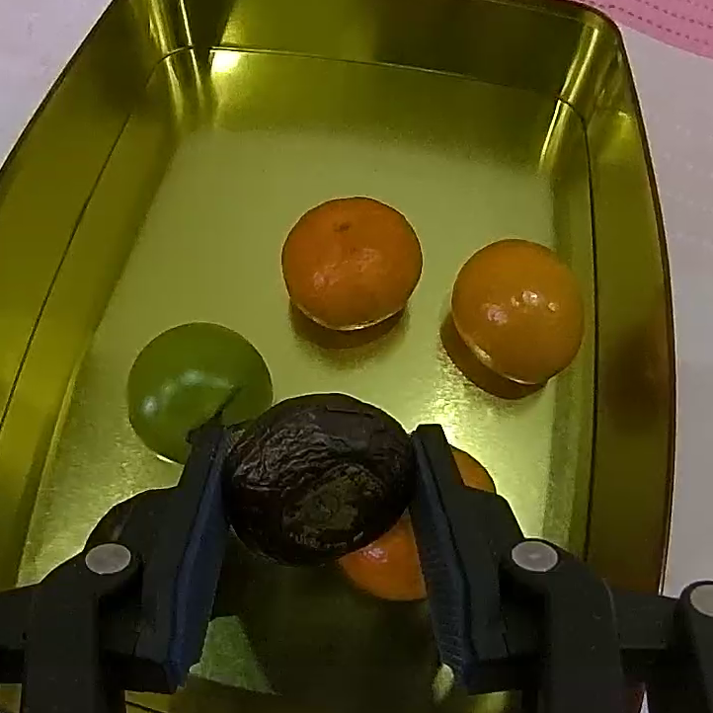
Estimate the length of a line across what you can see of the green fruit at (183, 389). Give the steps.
True size ≈ 3.6 cm
Edges: (131, 422), (253, 346)
Size in pixels = √((253 − 131)² + (422 − 346)²) = 144 px
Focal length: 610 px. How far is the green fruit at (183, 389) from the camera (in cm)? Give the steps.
Depth = focal length × true size ÷ size in pixels = 610 × 3.6 ÷ 144 = 15.2 cm
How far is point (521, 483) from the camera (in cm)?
15.9
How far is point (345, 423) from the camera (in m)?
0.106
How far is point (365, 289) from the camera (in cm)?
15.8
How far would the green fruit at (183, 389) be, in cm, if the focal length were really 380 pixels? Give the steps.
Depth = focal length × true size ÷ size in pixels = 380 × 3.6 ÷ 144 = 9.5 cm
